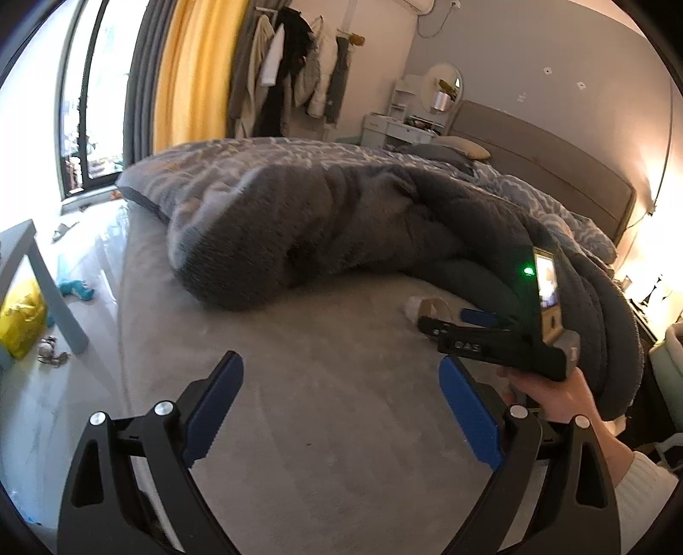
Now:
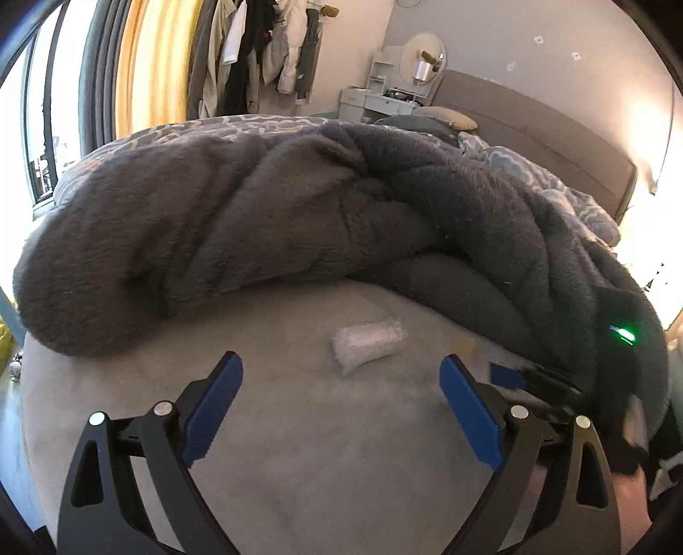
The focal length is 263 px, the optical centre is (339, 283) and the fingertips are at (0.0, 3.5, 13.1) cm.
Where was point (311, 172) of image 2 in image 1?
[391, 199]
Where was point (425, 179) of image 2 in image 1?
[457, 208]
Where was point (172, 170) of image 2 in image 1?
[318, 186]
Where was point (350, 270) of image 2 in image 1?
[409, 264]
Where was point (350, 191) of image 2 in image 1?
[409, 213]
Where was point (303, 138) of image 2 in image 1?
[384, 176]
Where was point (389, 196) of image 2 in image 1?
[432, 217]
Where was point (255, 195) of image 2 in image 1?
[369, 209]
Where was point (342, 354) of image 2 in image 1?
[411, 313]
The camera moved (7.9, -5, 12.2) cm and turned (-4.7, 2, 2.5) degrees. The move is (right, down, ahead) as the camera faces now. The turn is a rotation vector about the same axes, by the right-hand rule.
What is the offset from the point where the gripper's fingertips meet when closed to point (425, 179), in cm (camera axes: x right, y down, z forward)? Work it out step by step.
Match in image 1: (457, 208)
Lens distortion: too large to triangulate
Depth ≈ 24.9 cm
Right of the camera ≈ 9.0 cm
Down from the camera ≈ -10.9 cm
From the fingertips = (right, down, depth) − fingertips = (9.0, -10.9, 24.9) − (0.0, 3.5, 13.1) = (9.0, -14.4, 11.8) cm
Would closing now pinch that exact spot? no
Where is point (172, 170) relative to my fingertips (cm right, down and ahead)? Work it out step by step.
Match in image 1: (318, 186)
Lens distortion: too large to triangulate
Depth ≈ 14.5 cm
Right of the camera ≈ -11.8 cm
Down from the camera ≈ -7.9 cm
From the fingertips = (right, down, depth) − fingertips = (-11.8, -7.9, 14.5) − (0.0, 3.5, 13.1) = (-11.8, -11.4, 1.4) cm
Would closing now pinch that exact spot? no
